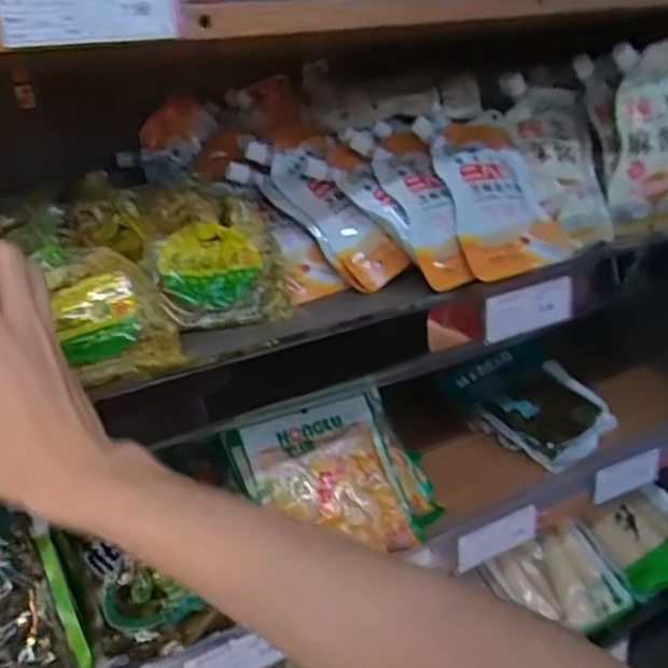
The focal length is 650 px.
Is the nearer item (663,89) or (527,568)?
(663,89)

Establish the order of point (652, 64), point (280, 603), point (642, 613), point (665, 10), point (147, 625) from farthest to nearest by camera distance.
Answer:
point (642, 613) → point (652, 64) → point (665, 10) → point (147, 625) → point (280, 603)

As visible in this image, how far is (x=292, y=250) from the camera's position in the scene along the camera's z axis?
630mm

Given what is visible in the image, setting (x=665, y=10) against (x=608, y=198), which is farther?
(x=608, y=198)

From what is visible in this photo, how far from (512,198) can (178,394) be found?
63.0 centimetres

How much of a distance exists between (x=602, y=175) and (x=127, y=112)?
52.6cm

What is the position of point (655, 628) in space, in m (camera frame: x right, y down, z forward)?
(0.529, 0.484, 1.062)

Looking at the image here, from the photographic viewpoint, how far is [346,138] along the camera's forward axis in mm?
658

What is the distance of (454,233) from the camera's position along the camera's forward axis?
594 mm

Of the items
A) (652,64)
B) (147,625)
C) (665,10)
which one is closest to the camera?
(147,625)

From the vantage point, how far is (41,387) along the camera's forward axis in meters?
0.34

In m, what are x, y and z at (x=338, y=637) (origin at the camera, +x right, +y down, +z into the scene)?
(0.002, 0.133, 0.284)

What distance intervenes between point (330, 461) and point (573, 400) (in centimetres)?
34.9

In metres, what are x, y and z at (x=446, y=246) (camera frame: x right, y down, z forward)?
(0.103, -0.080, 0.589)

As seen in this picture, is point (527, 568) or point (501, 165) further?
point (527, 568)

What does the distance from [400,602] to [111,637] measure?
329mm

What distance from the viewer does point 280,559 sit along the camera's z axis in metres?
0.30

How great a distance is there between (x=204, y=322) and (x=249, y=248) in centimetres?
7.5

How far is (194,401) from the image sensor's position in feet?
3.42

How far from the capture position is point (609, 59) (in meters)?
0.69

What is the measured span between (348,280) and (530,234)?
0.568 feet

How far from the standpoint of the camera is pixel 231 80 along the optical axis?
732mm

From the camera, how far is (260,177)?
0.64 m
